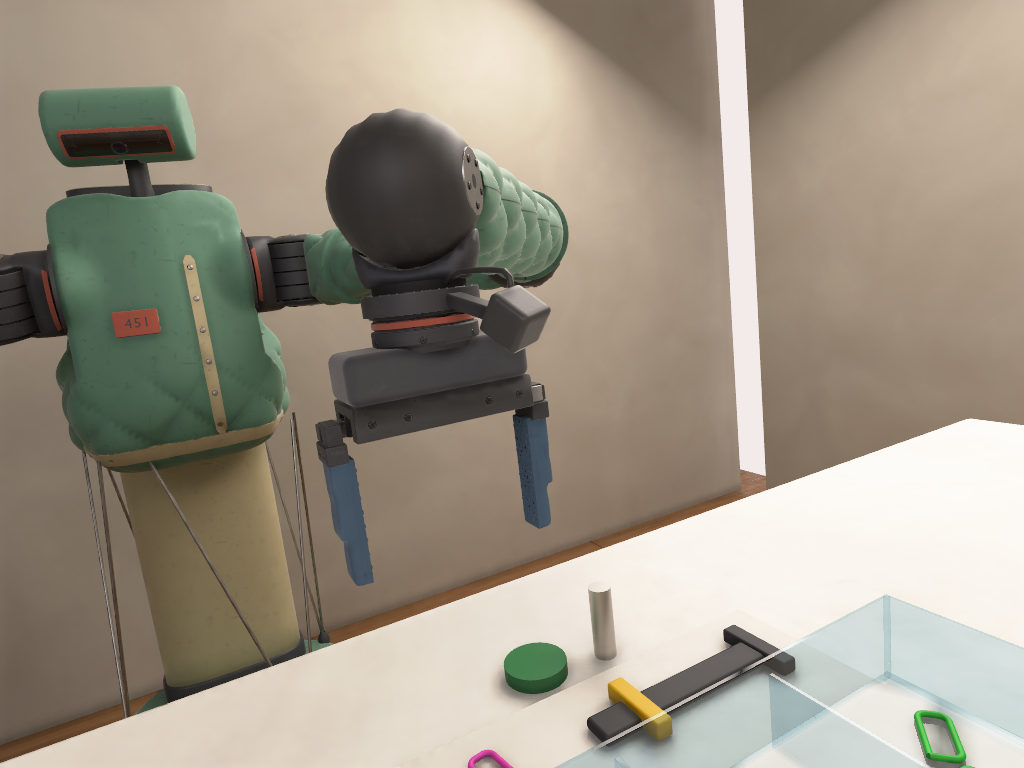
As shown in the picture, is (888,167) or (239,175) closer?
(239,175)

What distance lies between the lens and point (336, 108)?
6.060 ft

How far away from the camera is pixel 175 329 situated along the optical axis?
1.049 metres

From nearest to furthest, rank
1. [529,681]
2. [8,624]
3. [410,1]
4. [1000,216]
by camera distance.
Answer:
[529,681]
[8,624]
[1000,216]
[410,1]

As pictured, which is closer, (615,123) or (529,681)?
(529,681)

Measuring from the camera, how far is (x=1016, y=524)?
0.584 meters

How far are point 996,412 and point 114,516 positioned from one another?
95.76 inches

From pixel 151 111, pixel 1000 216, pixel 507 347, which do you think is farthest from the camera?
pixel 1000 216

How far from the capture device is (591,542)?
2.410 m

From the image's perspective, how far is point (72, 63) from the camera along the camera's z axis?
61.06 inches

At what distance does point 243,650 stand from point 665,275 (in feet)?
6.203

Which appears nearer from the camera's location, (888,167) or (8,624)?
(8,624)

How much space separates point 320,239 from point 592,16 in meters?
1.629

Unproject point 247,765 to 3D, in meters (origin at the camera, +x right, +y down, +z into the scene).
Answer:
(-0.160, 0.231, 0.387)

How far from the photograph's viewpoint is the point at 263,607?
1.382 m

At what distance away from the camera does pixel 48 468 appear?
1.604 meters

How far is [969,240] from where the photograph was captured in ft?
5.864

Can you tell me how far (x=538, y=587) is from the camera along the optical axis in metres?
0.567

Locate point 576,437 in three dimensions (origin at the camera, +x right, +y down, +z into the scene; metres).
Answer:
(0.237, 0.197, 2.349)

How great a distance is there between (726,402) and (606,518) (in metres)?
0.737

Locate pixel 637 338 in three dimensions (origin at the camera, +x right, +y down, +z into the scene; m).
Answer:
(0.479, -0.174, 2.439)

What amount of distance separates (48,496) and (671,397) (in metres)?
2.046

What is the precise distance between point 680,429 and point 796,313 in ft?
2.041
